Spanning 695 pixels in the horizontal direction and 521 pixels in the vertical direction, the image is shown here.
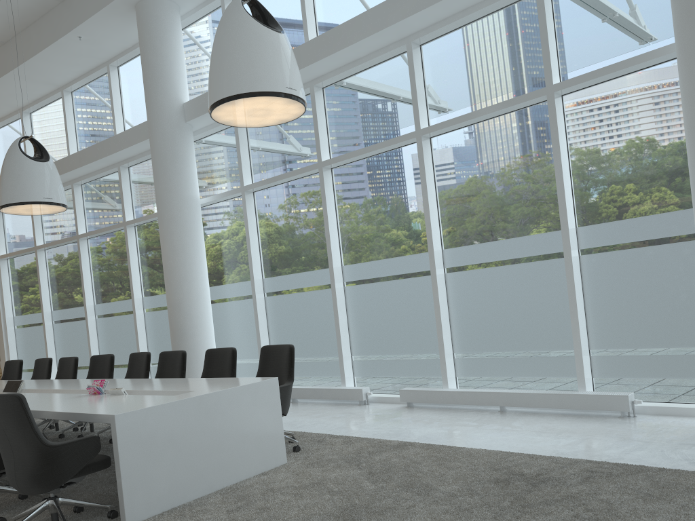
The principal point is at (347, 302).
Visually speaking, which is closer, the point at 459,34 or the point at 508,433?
the point at 508,433

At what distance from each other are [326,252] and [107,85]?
20.4 ft

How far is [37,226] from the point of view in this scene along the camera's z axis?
12832mm

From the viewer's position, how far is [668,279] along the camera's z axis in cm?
543

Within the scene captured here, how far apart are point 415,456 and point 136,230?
805 centimetres

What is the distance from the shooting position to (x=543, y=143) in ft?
20.1

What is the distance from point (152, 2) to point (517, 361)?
7.42 m

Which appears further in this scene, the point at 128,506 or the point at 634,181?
the point at 634,181

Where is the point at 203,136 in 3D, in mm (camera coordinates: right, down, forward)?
(-2327, -2671, 9710)

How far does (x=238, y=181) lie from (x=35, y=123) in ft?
20.9

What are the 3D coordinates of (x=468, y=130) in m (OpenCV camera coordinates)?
(1.35, -1.91, 6.70)

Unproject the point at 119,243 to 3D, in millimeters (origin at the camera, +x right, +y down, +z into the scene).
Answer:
(-4306, -1103, 11382)

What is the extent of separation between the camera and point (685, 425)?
495 centimetres

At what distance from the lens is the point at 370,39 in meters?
6.92

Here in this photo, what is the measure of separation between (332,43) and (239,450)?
5.00 m

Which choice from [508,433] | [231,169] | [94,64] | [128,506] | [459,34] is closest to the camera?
[128,506]

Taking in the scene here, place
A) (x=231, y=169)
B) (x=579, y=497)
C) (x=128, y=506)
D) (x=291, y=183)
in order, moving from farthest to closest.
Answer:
(x=231, y=169) → (x=291, y=183) → (x=128, y=506) → (x=579, y=497)

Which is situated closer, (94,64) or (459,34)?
(459,34)

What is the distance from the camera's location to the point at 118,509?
14.0ft

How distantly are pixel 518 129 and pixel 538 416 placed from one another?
296 cm

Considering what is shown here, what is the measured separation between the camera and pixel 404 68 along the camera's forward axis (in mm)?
7216

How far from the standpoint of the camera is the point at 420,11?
6373mm

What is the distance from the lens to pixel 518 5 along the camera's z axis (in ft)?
20.4
